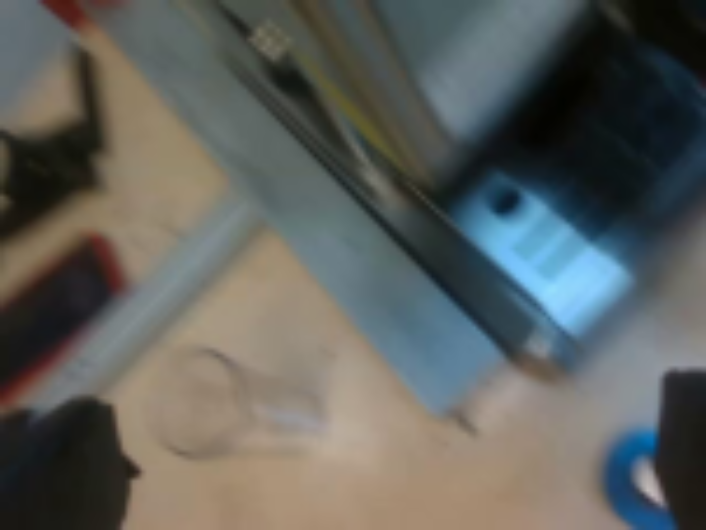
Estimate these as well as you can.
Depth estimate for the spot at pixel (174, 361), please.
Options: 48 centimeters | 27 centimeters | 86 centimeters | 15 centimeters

48 centimeters

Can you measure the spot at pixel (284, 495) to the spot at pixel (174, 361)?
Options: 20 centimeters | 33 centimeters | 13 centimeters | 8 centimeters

13 centimeters

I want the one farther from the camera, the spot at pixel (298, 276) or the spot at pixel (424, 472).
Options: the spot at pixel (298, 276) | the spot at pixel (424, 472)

the spot at pixel (298, 276)

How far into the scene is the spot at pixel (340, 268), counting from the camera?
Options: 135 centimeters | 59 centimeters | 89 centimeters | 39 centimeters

39 centimeters

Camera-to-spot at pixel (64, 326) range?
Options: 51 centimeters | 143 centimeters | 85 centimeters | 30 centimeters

51 centimeters

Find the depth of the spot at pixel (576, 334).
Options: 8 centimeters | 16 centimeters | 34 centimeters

34 centimeters

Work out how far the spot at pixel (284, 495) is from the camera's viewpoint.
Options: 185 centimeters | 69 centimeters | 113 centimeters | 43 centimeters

43 centimeters

